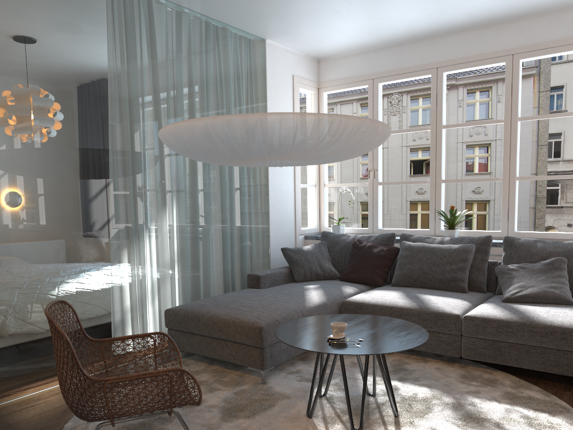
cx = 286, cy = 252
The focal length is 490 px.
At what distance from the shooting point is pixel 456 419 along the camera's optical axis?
2687 millimetres

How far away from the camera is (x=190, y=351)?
3.65 meters

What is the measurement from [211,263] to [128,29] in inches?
77.2

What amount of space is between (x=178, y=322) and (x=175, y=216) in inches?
35.8

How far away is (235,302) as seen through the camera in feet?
12.4

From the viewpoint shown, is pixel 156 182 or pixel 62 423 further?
pixel 156 182

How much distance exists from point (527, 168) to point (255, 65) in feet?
184

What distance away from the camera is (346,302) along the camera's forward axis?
13.0 feet

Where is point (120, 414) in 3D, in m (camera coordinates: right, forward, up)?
(-0.76, 2.28, -0.75)

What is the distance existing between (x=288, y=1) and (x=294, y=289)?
2346 millimetres

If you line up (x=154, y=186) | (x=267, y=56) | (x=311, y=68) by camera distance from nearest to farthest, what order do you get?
(x=154, y=186), (x=267, y=56), (x=311, y=68)

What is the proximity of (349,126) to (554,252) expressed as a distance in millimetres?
2199

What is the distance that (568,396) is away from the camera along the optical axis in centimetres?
300

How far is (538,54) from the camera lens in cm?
432

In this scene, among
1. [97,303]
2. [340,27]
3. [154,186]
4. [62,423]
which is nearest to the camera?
[62,423]

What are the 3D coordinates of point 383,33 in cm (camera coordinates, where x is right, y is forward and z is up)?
(93, 477, 211)

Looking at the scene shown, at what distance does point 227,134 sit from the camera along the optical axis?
258 centimetres

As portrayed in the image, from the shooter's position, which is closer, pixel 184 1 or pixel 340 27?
pixel 184 1

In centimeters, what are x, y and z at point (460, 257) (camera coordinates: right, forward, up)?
(144, 411, -4)

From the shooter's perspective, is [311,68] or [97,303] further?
[311,68]

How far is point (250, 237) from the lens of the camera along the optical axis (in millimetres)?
4837

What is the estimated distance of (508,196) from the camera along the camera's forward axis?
458 centimetres

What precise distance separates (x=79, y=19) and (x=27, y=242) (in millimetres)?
1526
